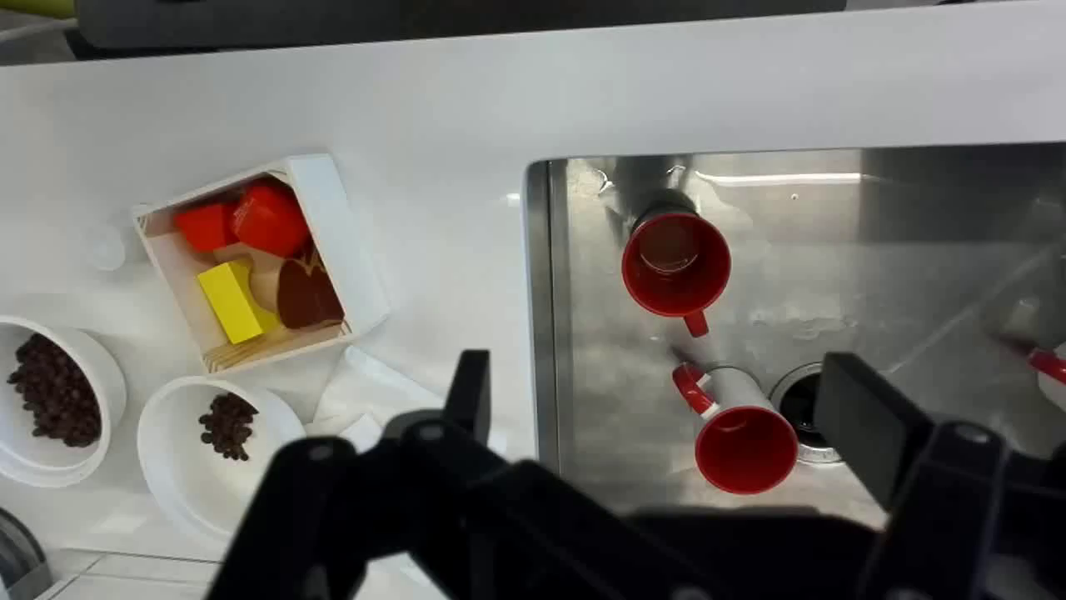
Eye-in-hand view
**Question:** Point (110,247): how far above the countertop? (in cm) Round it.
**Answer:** 5 cm

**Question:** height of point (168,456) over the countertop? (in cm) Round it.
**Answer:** 3 cm

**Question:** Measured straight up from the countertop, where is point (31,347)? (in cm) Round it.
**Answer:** 2 cm

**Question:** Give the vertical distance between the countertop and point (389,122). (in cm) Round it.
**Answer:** 0 cm

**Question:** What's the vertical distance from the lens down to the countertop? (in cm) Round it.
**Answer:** 45 cm

